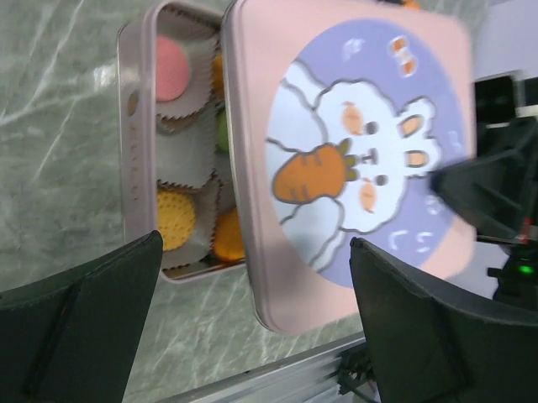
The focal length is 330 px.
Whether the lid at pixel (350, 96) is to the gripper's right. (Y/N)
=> Y
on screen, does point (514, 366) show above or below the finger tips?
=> below
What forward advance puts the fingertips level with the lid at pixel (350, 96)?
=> about 8.2 centimetres
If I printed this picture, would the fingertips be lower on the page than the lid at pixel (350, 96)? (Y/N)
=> Y
